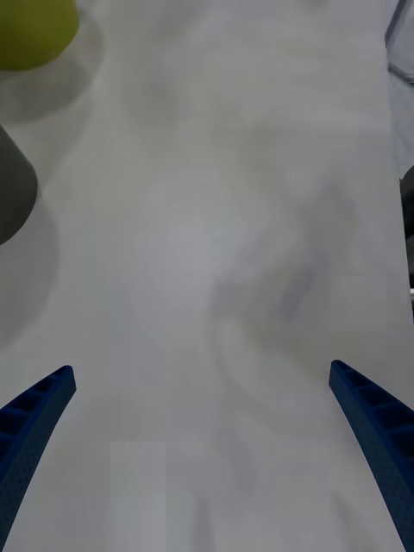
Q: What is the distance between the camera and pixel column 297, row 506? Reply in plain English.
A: Roughly 29.6 cm from the viewpoint.
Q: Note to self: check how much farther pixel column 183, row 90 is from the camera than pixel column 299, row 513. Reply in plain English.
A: by 15.0 cm
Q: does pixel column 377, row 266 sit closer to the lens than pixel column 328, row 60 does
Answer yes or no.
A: yes
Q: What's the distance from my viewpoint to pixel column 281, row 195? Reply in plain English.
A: Approximately 38.4 cm.
